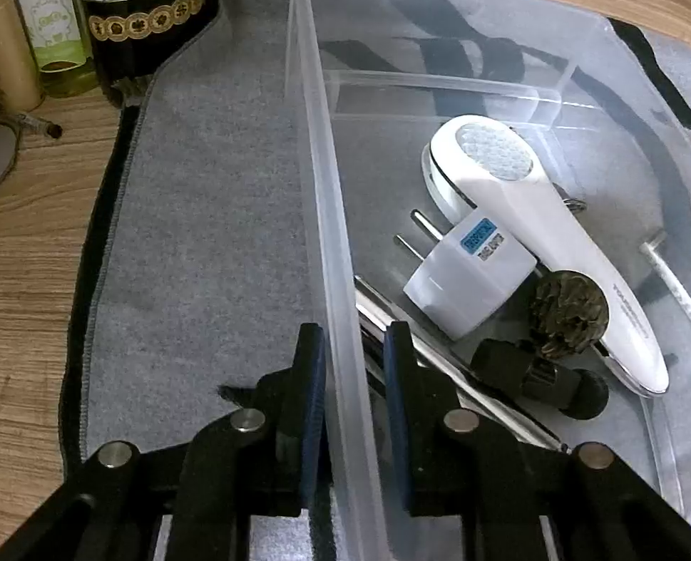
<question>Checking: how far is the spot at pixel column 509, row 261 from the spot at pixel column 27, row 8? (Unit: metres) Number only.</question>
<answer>0.272</answer>
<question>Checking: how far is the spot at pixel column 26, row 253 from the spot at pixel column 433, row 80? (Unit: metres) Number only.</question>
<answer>0.224</answer>
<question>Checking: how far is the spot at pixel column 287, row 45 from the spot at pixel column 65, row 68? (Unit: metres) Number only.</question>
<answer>0.149</answer>
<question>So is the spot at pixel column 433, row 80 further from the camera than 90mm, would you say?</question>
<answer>Yes.</answer>
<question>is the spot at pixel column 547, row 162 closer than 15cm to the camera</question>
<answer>No.</answer>
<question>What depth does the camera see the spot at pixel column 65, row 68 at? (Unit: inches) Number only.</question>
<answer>7.9</answer>
